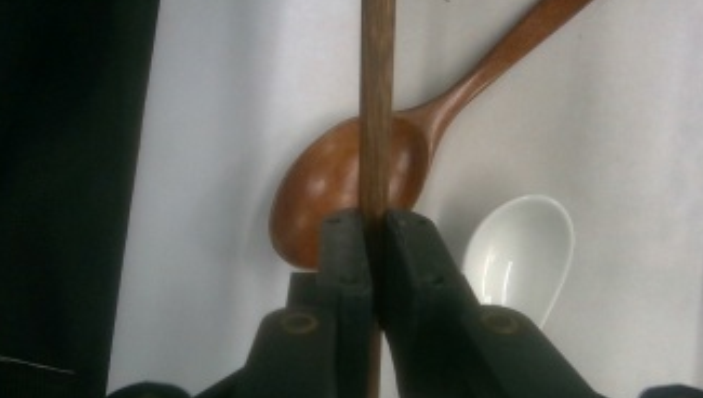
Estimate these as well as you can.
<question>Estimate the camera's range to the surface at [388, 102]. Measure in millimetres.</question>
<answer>84 mm.</answer>
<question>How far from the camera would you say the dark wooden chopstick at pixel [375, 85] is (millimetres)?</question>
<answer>83 mm.</answer>
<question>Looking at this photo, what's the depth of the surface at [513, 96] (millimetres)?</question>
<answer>190 mm.</answer>
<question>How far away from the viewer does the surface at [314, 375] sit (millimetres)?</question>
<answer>56 mm.</answer>
